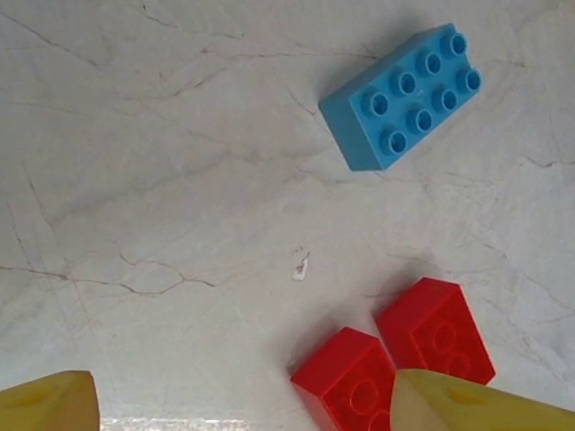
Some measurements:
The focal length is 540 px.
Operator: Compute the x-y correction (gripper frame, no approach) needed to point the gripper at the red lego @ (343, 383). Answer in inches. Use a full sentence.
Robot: The alignment correction needed for the red lego @ (343, 383) in the gripper's frame is 1.4 in to the right and 2.8 in down.
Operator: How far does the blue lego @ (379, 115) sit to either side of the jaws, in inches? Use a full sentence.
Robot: Centering the tool tip on the blue lego @ (379, 115) calls for a sideways translation of 2.0 in to the right.
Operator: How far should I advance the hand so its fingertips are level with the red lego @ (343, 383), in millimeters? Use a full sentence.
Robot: The along-axis distance from the fingertips to the red lego @ (343, 383) works out to 75 mm.
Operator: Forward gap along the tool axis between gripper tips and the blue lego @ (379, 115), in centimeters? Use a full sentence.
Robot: Moving straight along its axis, the tool tip reaches the level of the blue lego @ (379, 115) after 11.9 cm.
